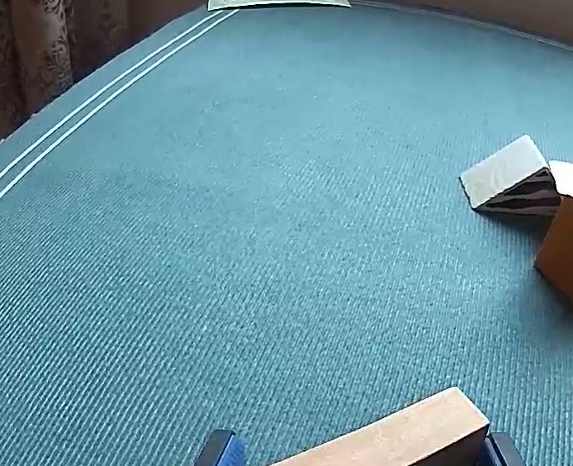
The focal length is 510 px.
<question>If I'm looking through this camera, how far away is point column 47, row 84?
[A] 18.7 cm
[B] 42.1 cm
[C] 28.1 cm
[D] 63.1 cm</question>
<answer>D</answer>
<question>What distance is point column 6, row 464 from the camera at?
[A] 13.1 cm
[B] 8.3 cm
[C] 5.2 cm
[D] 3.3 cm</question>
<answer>A</answer>
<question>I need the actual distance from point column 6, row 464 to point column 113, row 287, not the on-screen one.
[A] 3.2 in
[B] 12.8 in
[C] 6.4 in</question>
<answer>A</answer>
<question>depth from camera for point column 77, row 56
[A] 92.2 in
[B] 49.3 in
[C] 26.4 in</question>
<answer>C</answer>
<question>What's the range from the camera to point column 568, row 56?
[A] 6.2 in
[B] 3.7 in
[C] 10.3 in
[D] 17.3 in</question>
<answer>D</answer>
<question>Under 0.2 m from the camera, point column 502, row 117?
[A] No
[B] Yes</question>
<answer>A</answer>
